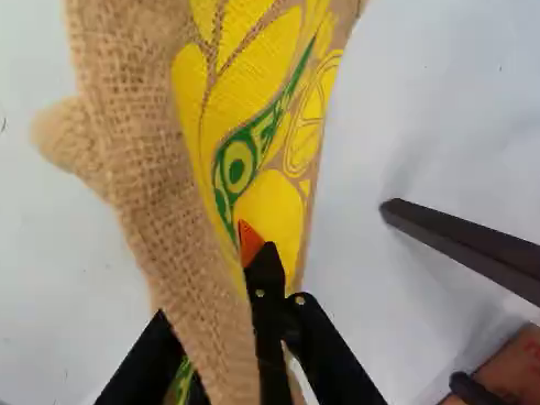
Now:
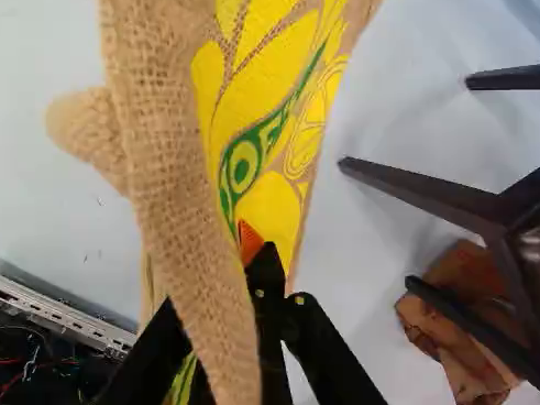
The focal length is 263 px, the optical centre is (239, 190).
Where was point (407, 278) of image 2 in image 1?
[453, 376]
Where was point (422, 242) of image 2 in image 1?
[481, 326]
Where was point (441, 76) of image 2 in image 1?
[535, 94]
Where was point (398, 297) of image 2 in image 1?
[438, 400]
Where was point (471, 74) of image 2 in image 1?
out of view
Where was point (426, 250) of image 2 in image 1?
[483, 337]
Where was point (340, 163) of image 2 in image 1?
[383, 207]
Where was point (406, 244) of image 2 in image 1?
[458, 329]
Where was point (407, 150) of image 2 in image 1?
[479, 195]
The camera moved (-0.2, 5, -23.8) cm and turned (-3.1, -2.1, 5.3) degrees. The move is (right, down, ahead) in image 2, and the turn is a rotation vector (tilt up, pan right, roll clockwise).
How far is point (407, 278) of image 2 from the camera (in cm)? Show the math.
Same point in image 1: (453, 376)
Lens distortion: too large to triangulate
Depth by eye ≈ 76.4 cm
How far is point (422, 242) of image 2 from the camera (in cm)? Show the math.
Same point in image 1: (481, 326)
Lens distortion: too large to triangulate
Depth by eye ≈ 74.5 cm
